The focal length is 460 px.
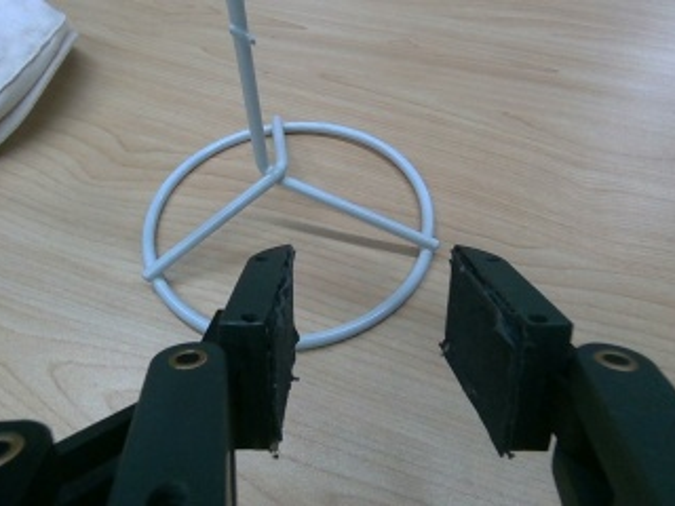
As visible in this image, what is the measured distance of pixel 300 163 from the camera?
9.46 inches

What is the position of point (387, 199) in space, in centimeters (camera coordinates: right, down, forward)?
(2.4, -2.6, 22.4)

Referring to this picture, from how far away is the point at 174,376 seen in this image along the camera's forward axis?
0.07 m

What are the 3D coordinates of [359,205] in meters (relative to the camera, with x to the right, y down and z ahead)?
(0.011, -0.023, 0.221)

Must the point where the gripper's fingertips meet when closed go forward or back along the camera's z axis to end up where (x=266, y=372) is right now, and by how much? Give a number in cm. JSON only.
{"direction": "back", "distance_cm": 3.7}

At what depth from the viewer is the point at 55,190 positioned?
0.23 m

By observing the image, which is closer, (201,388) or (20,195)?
(201,388)

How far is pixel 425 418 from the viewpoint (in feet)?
0.53

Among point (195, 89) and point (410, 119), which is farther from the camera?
point (195, 89)

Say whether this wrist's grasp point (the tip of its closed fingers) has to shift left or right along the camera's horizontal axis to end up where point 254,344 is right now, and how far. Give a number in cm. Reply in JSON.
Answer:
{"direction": "left", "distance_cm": 2.1}

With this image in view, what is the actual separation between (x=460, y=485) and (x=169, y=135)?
0.22m

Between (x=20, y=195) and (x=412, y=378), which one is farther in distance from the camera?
(x=20, y=195)

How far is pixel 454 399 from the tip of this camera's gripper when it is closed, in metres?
0.08

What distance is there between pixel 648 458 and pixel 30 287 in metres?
0.22

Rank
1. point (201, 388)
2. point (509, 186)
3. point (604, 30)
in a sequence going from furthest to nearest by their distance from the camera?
point (604, 30), point (509, 186), point (201, 388)

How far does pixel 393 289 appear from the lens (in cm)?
19.2

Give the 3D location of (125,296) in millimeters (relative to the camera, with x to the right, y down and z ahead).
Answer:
(-89, 18, 192)

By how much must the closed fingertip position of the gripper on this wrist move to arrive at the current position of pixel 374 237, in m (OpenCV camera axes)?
(0.009, -0.014, 0.097)

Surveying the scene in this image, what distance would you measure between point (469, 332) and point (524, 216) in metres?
0.14

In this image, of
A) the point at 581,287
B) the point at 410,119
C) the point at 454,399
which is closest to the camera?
the point at 454,399

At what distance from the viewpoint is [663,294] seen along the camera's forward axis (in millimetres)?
190

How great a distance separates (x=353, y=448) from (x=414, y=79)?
224 millimetres

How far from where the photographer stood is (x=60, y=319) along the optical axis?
0.610 ft

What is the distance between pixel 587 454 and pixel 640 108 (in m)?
0.27

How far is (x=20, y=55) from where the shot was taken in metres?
0.24

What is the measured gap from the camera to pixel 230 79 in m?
0.29
